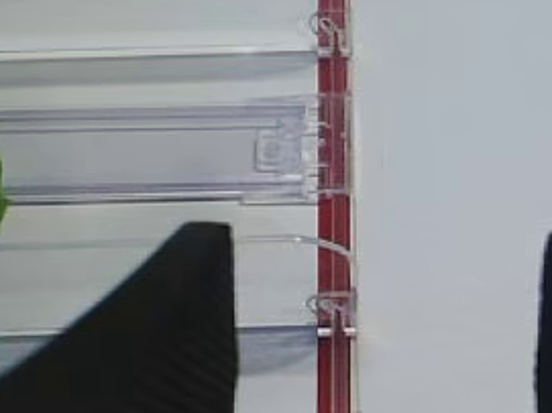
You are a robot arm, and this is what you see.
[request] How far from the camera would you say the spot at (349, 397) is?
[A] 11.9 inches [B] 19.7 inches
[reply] [A] 11.9 inches
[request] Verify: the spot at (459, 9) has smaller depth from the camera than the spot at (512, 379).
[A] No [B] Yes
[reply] [A] No
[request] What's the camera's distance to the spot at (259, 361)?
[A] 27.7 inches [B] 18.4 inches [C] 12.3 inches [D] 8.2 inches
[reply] [C] 12.3 inches
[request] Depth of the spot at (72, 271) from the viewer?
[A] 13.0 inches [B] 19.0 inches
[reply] [A] 13.0 inches
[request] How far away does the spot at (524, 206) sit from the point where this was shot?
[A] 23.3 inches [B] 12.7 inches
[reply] [B] 12.7 inches
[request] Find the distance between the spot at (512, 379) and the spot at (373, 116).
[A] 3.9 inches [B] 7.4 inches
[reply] [A] 3.9 inches
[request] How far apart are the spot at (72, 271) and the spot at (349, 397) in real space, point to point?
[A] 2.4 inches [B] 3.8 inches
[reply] [B] 3.8 inches
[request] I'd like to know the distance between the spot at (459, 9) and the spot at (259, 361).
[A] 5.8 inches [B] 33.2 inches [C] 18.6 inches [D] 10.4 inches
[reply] [A] 5.8 inches
